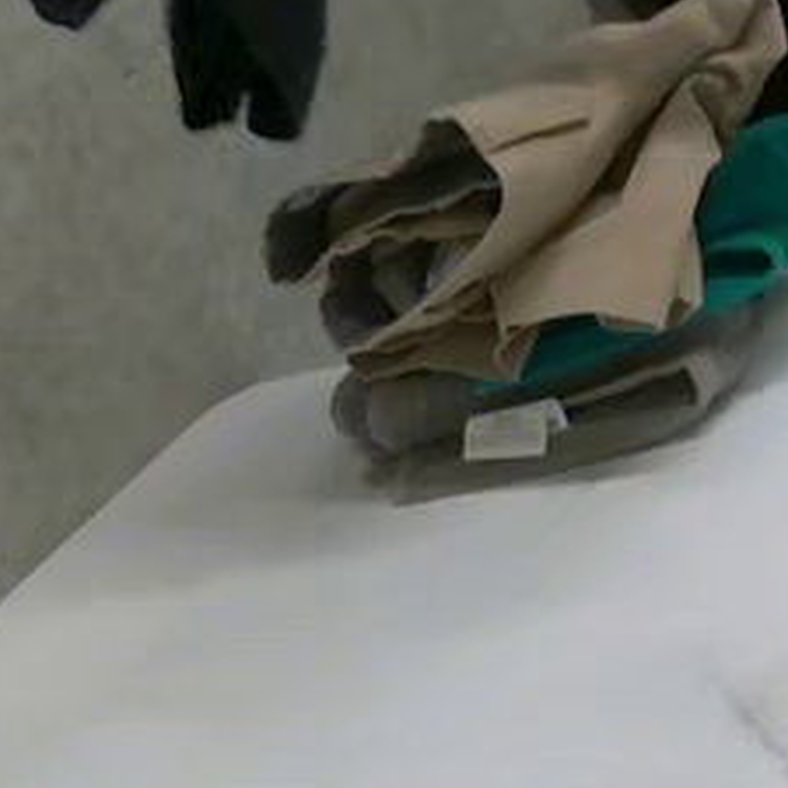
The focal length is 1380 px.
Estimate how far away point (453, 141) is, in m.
0.609
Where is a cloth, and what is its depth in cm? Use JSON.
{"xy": [576, 169], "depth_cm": 58.2}
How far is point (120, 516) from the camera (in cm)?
87.7
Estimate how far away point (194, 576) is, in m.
0.732
